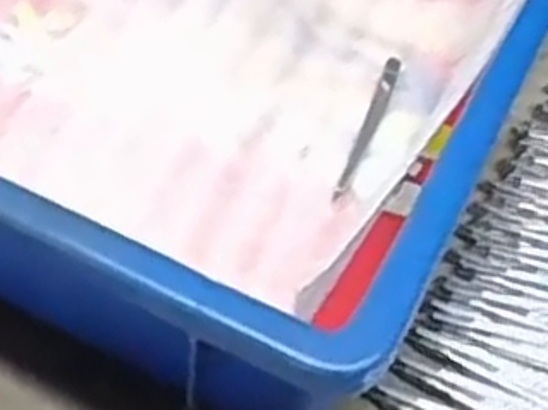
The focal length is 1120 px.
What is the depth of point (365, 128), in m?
0.48
